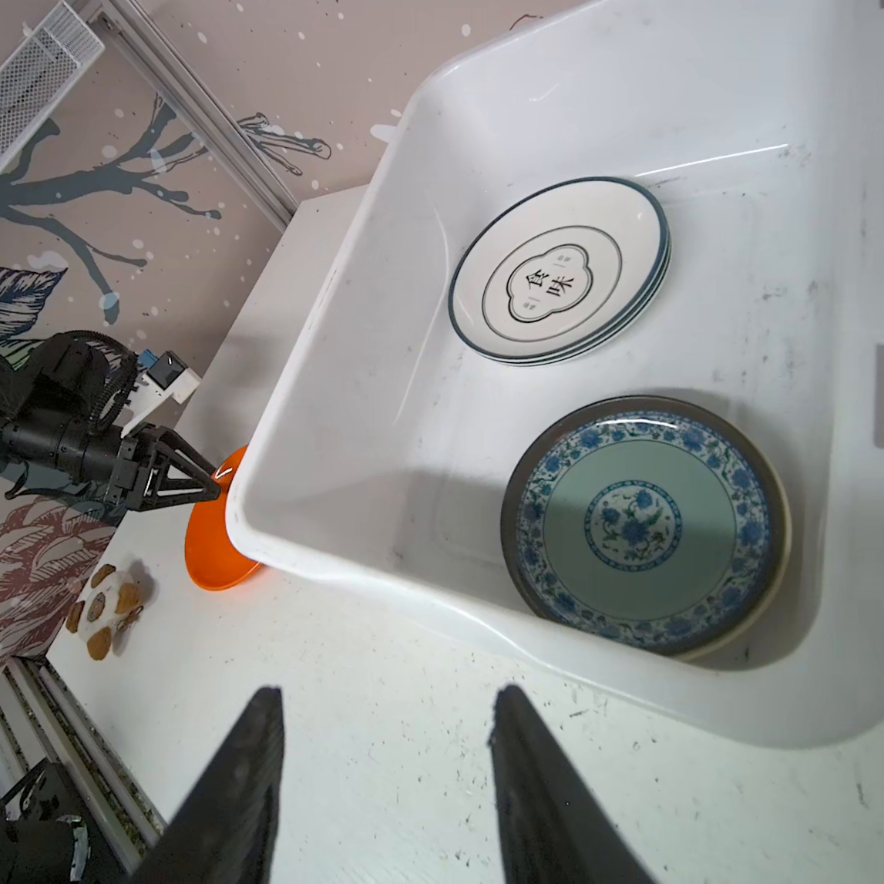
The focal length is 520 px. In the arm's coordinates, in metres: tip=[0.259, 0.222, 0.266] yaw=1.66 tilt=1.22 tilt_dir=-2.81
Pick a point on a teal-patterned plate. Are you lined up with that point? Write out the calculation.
Teal-patterned plate: at (643, 503)
Going straight down, the gripper lands at: (660, 805)
Offset right in the picture ≈ 0.039 m (measured parallel to the ground, though from here the point appears left of the landing spot)
Offset up in the picture ≈ 0.139 m
Picture right, in the arm's axes = (cos(yaw), sin(yaw)) = (cos(1.66), sin(1.66)) = (-0.089, 0.996)
Picture up, in the arm's axes = (-sin(yaw), cos(yaw)) = (-0.996, -0.089)
Move = offset right · picture right + offset up · picture up = 0.039 · (-0.089, 0.996) + 0.139 · (-0.996, -0.089) = (-0.142, 0.026) m
New position = tip + move = (0.259, 0.222) + (-0.142, 0.026) = (0.117, 0.248) m
Distance to move = √((-0.142)² + 0.026²) = 0.144 m
Lined up (within 0.02 m)? 0.144 ≥ 0.02, so no
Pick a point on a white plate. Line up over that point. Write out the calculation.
White plate: at (556, 278)
Going straight down, the gripper lands at: (660, 805)
Offset right in the picture ≈ 0.030 m (measured parallel to the ground, though from here the point appears left of the landing spot)
Offset up in the picture ≈ 0.340 m
Picture right, in the arm's axes = (cos(yaw), sin(yaw)) = (cos(1.66), sin(1.66)) = (-0.089, 0.996)
Picture up, in the arm's axes = (-sin(yaw), cos(yaw)) = (-0.996, -0.089)
Move = offset right · picture right + offset up · picture up = 0.030 · (-0.089, 0.996) + 0.340 · (-0.996, -0.089) = (-0.341, 0.000) m
New position = tip + move = (0.259, 0.222) + (-0.341, 0.000) = (-0.082, 0.222) m
Distance to move = √((-0.341)² + 0.000²) = 0.341 m
Lined up before moving (within 0.02 m)? 0.341 ≥ 0.02, so no
